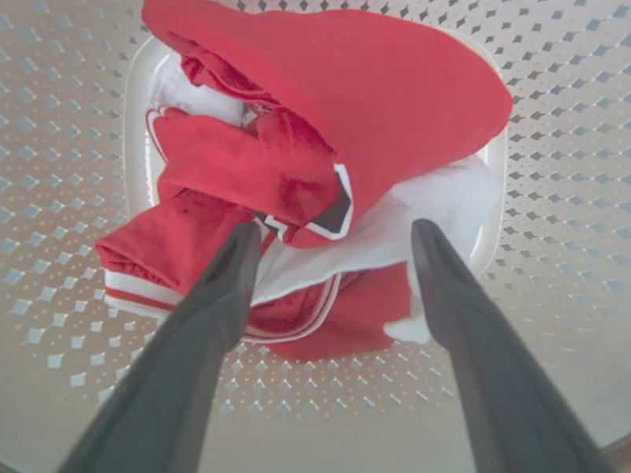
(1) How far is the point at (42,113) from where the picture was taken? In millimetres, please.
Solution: 178 millimetres.
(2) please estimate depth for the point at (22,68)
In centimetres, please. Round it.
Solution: 16 centimetres.
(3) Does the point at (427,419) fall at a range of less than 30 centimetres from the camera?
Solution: Yes.
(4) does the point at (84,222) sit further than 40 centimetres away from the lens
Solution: No.
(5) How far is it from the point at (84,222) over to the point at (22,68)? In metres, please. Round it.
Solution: 0.08 metres.
